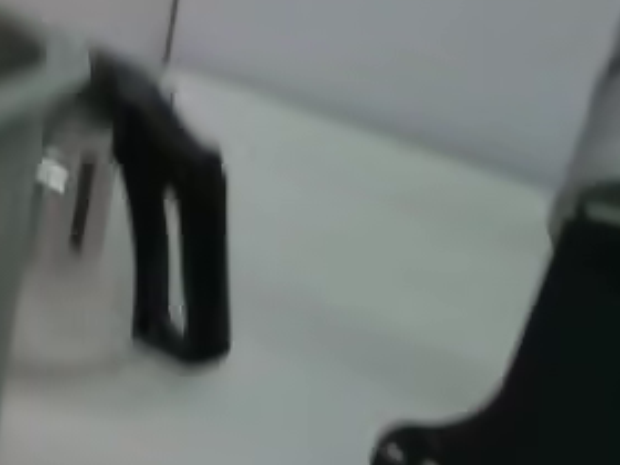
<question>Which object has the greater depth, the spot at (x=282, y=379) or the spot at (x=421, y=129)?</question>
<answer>the spot at (x=421, y=129)</answer>
